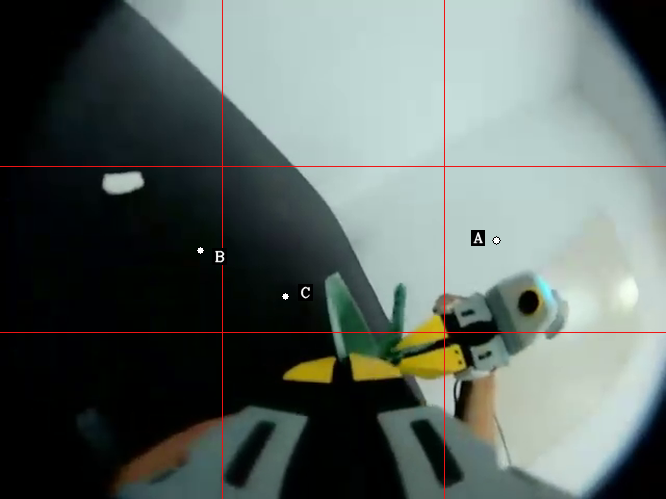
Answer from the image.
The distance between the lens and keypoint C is 17.5 centimeters.
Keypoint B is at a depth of 10.9 centimeters.
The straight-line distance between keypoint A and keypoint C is 58.3 centimeters.
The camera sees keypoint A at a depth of 50.3 centimeters.
